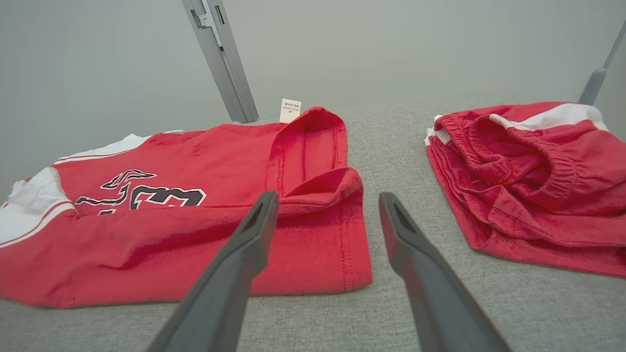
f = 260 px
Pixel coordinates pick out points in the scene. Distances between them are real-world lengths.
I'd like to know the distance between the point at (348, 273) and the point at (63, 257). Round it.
roughly 23 centimetres

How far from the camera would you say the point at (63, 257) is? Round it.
roughly 20 centimetres

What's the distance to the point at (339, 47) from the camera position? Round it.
roughly 60 centimetres

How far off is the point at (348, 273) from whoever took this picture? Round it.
roughly 16 centimetres

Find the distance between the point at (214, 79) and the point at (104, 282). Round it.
roughly 55 centimetres

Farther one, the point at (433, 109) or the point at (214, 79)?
the point at (214, 79)

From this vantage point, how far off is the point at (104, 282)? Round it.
roughly 19 centimetres

